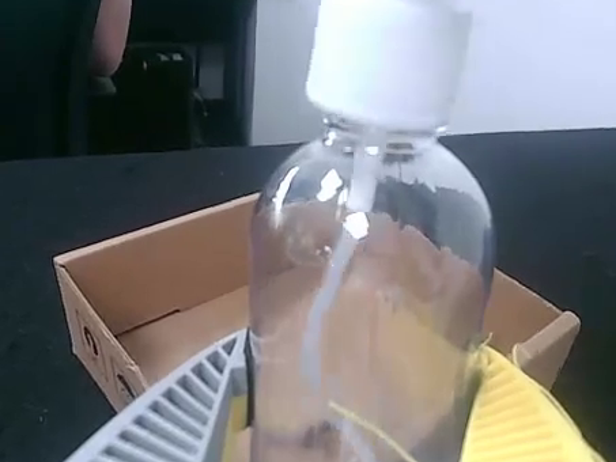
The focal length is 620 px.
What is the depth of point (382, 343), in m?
0.096
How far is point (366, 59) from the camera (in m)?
0.086
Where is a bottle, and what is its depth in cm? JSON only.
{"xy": [374, 227], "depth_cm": 9.2}
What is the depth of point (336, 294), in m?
0.095
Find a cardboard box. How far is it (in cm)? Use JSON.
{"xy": [150, 295], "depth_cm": 29.1}
